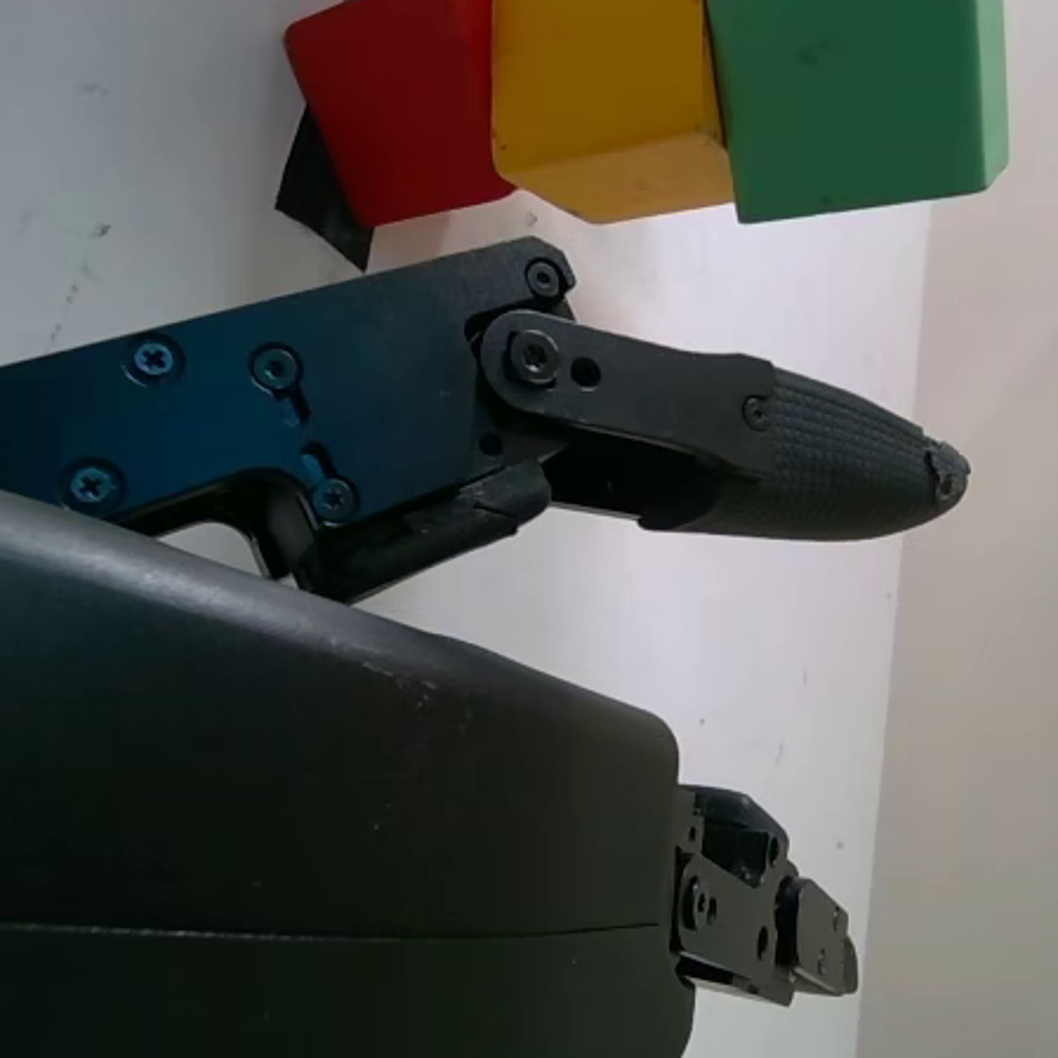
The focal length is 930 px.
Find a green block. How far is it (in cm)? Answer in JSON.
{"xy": [856, 34], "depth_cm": 16.0}
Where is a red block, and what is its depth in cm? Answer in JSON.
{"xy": [397, 62], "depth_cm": 18.9}
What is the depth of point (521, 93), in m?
0.184
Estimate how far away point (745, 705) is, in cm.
40.5
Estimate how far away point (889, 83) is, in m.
0.163
